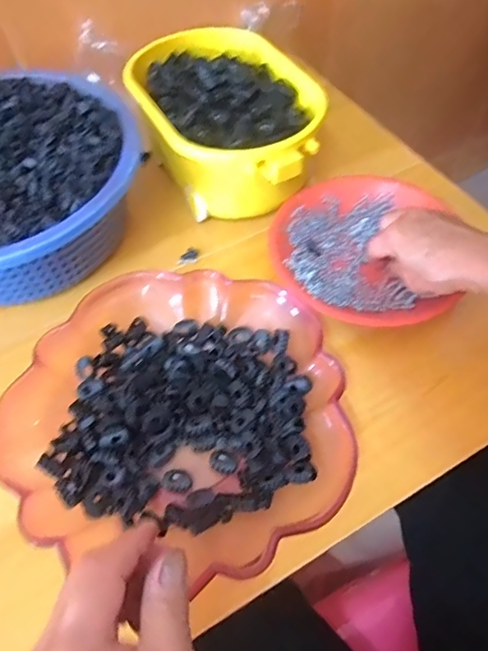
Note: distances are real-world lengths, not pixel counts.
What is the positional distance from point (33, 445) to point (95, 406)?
0.179 ft

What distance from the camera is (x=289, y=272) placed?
462 millimetres

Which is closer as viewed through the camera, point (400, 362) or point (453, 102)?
point (400, 362)

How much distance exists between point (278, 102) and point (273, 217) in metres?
0.121

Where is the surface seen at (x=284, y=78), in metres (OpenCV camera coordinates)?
(0.044, -0.269, 0.520)

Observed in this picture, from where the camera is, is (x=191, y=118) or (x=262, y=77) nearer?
(x=191, y=118)

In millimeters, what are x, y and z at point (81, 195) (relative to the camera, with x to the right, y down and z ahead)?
(-139, -111, 407)

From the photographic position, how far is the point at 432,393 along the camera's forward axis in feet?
1.357

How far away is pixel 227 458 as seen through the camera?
0.369 m

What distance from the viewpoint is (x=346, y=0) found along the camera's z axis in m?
1.510

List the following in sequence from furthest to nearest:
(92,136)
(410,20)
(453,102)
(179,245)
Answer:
(453,102) > (410,20) > (179,245) > (92,136)

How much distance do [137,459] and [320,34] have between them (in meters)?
1.691

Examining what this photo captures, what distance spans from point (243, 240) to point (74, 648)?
1.274 feet

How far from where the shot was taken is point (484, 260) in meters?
0.363

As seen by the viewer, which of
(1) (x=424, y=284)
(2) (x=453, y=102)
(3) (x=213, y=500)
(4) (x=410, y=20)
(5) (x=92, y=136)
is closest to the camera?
(3) (x=213, y=500)

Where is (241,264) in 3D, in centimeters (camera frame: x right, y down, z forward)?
(-0.3, -6.4, 50.2)

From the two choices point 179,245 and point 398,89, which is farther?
point 398,89

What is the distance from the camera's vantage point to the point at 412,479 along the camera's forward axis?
374 mm

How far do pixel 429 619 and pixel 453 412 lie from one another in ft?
0.696

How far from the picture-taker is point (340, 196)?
20.74 inches

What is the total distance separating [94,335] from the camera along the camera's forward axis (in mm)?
406

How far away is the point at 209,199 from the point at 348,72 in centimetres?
145.5

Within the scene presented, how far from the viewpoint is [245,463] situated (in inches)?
14.49
